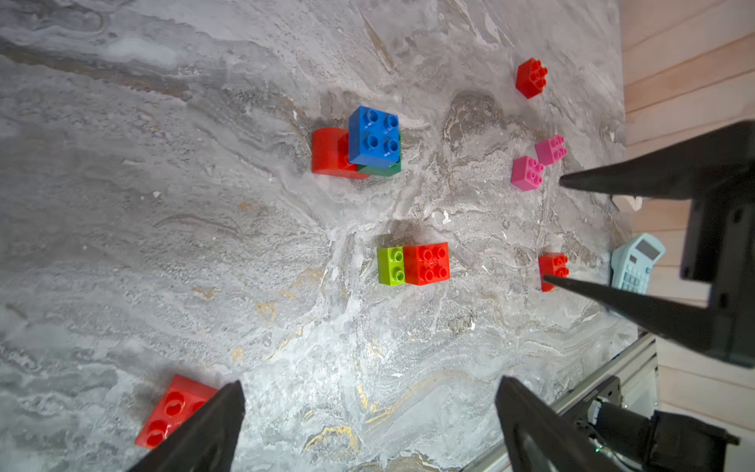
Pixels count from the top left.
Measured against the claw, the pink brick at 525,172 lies right.
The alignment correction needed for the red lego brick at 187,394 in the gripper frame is 4.3 in to the left and 2.4 in down.
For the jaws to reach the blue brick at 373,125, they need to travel 0.1 in to the right, 2.9 in up and 5.2 in forward.
